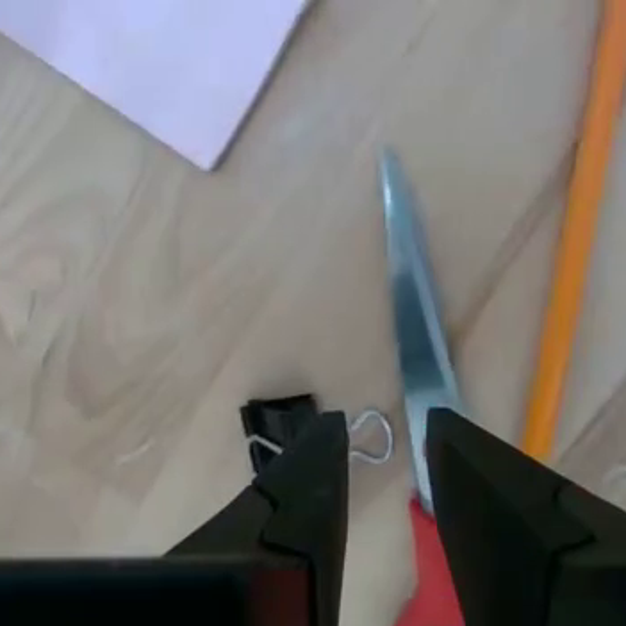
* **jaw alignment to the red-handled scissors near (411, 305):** right: 13 mm and up: 7 mm
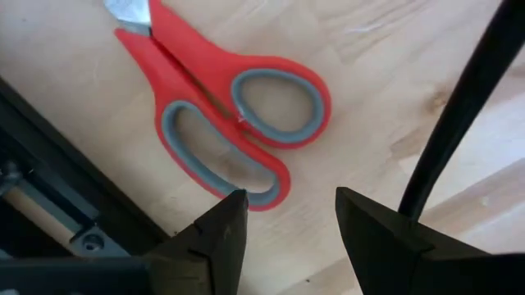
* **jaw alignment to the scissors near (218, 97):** left: 32 mm and up: 36 mm
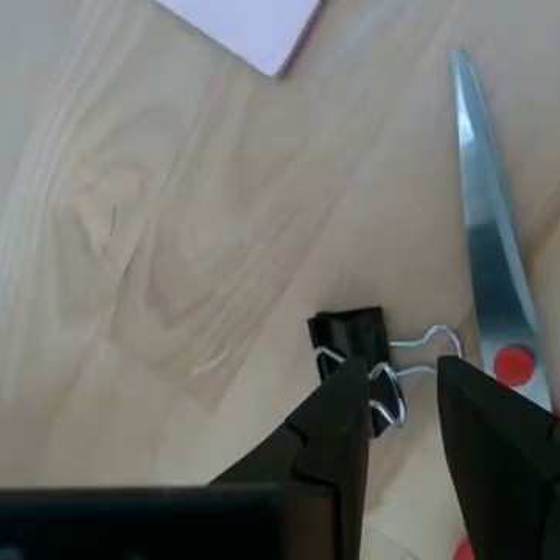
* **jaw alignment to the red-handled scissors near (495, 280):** right: 28 mm and up: 11 mm
